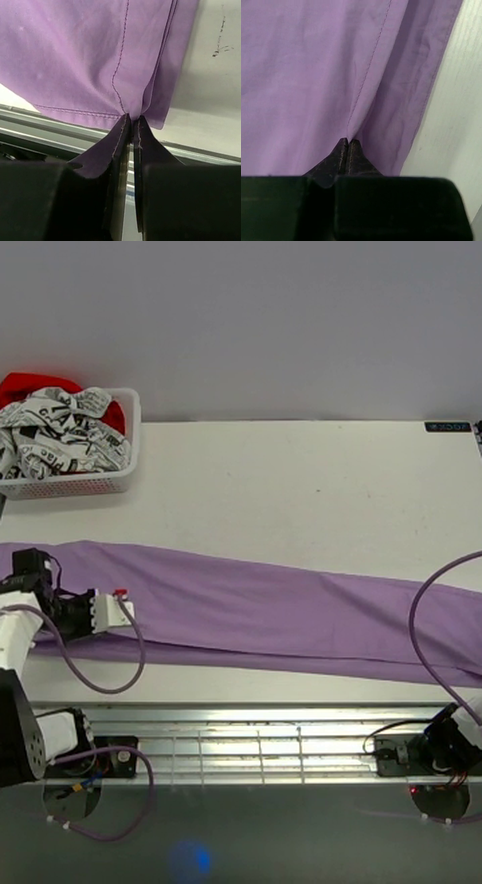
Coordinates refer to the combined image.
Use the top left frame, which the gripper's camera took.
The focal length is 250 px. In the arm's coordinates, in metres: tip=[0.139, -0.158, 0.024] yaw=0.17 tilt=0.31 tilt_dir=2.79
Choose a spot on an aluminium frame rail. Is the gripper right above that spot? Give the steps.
Aluminium frame rail: pixel (5, 118)
Where the gripper would land: (141, 100)
Error right in the picture ≈ -0.148 m
Error up in the picture ≈ -0.074 m
Picture right, in the arm's axes = (cos(yaw), sin(yaw)) = (cos(0.17), sin(0.17)) = (0.986, 0.169)
Picture up, in the arm's axes = (-sin(yaw), cos(yaw)) = (-0.169, 0.986)
Move = error right × picture right + error up × picture up = -0.148 × (0.986, 0.169) + (-0.074) × (-0.169, 0.986) = (-0.133, -0.098) m
Goal = tip + move = (0.139, -0.158) + (-0.133, -0.098) = (0.006, -0.256) m
Distance to move = √((-0.133)² + (-0.098)²) = 0.165 m
Lined up (within 0.02 m)? 0.165 ≥ 0.02, so no
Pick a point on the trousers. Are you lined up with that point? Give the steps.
Trousers: pixel (49, 20)
Where the gripper would land: (141, 100)
Error right in the picture ≈ -0.056 m
Error up in the picture ≈ 0.048 m
Picture right, in the arm's axes = (cos(yaw), sin(yaw)) = (cos(0.17), sin(0.17)) = (0.986, 0.169)
Picture up, in the arm's axes = (-sin(yaw), cos(yaw)) = (-0.169, 0.986)
Move = error right × picture right + error up × picture up = -0.056 × (0.986, 0.169) + 0.048 × (-0.169, 0.986) = (-0.063, 0.038) m
Goal = tip + move = (0.139, -0.158) + (-0.063, 0.038) = (0.076, -0.120) m
Distance to move = √((-0.063)² + 0.038²) = 0.074 m
Lined up (within 0.02 m)? 0.074 ≥ 0.02, so no
